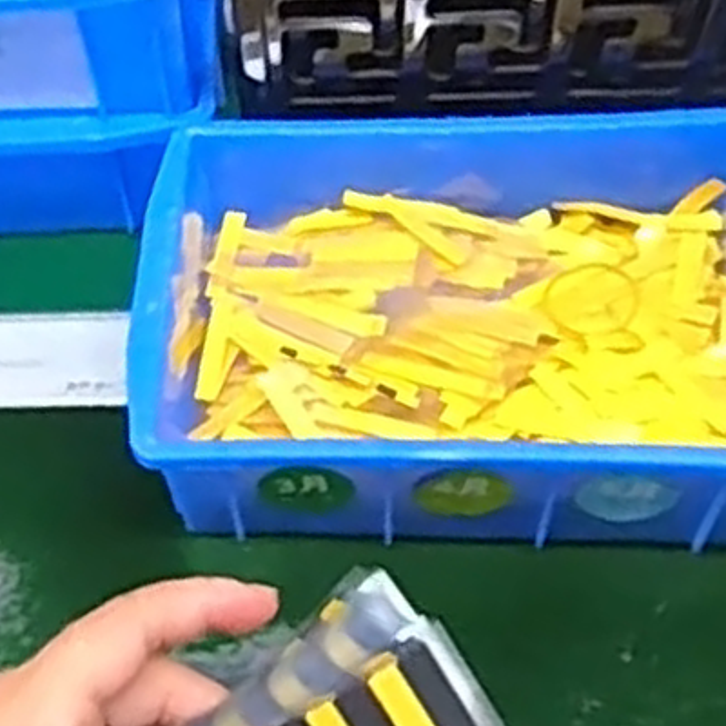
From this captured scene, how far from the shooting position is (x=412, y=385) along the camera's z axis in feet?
1.291

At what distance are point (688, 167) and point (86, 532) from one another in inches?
9.26

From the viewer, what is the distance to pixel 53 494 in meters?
0.412

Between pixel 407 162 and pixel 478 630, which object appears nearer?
pixel 478 630

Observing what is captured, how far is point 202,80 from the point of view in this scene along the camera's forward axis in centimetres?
42.3

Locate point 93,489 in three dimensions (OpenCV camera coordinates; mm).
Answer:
(-92, 43, 415)

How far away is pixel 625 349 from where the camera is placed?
401 millimetres

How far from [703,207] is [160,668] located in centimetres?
25.0

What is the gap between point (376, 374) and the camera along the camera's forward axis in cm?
39.2

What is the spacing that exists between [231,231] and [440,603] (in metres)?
0.154

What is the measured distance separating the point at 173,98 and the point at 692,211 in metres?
0.181

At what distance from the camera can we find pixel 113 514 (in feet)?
1.344

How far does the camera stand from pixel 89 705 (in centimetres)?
27.9

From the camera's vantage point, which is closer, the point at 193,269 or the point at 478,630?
the point at 478,630

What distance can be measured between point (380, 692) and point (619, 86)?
236 millimetres

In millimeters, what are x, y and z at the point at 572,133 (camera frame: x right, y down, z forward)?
(68, -76, 426)

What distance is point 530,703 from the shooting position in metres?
0.366

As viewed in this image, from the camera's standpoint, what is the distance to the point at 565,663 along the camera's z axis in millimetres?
375

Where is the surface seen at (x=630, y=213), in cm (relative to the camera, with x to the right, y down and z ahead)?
(9.0, -5.0, 43.8)

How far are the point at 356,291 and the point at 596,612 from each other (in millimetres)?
128
